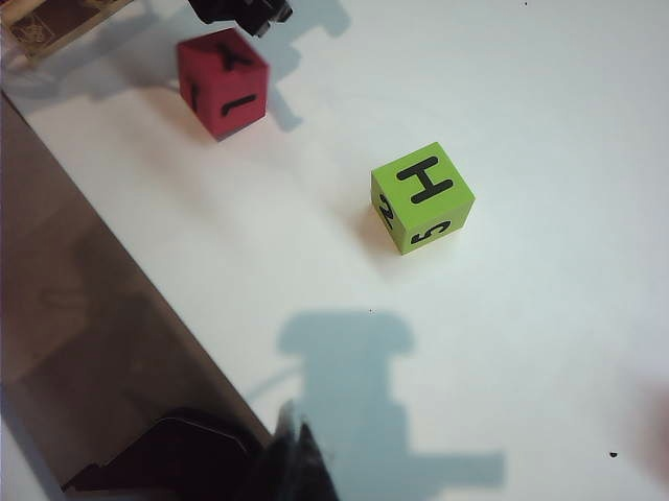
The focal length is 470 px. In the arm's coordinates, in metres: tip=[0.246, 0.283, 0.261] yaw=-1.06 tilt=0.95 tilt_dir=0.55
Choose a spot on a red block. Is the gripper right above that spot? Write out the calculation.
Red block: pixel (222, 85)
Spot straight below the gripper: (346, 446)
Error right in the picture: about -0.092 m
Error up in the picture: about 0.243 m
Picture right, in the arm's axes = (cos(yaw), sin(yaw)) = (cos(-1.06), sin(-1.06)) = (0.489, -0.872)
Picture up, in the arm's axes = (-sin(yaw), cos(yaw)) = (0.872, 0.489)
Move = error right * picture right + error up * picture up = -0.092 * (0.489, -0.872) + 0.243 * (0.872, 0.489) = (0.167, 0.199) m
New position = tip + move = (0.246, 0.283) + (0.167, 0.199) = (0.413, 0.482) m
Length of the move = sqrt(0.167^2 + 0.199^2) = 0.260 m
Lined up (within 0.02 m)? 0.260 >= 0.02, so no
